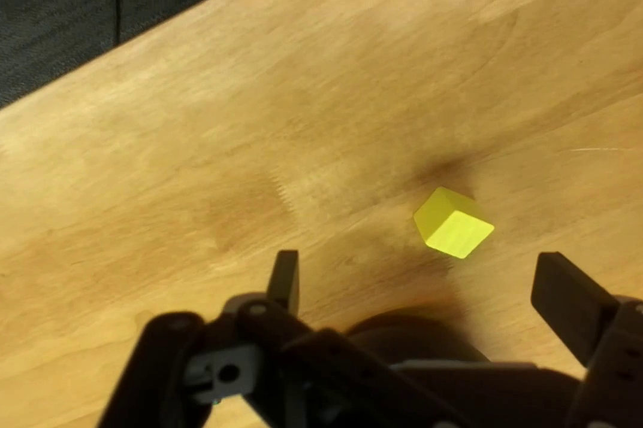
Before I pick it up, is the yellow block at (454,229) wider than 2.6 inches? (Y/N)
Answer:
N
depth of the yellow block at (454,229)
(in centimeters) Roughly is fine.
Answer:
27 centimeters
